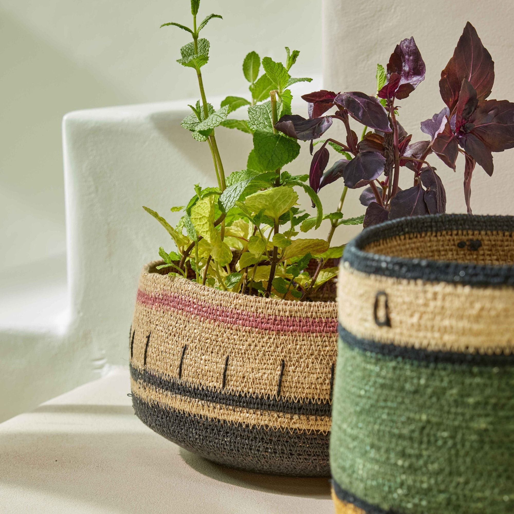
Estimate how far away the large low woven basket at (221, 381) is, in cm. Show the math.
Edges: (146, 266), (328, 473)
Real size ≈ 22.8 cm
Size in the image = √((328 - 146)² + (473 - 266)²) = 276 px
Focal length ≈ 1980 px
Depth = focal length × real size / size in the image = 1980 × 22.8 / 276 = 163.6 cm
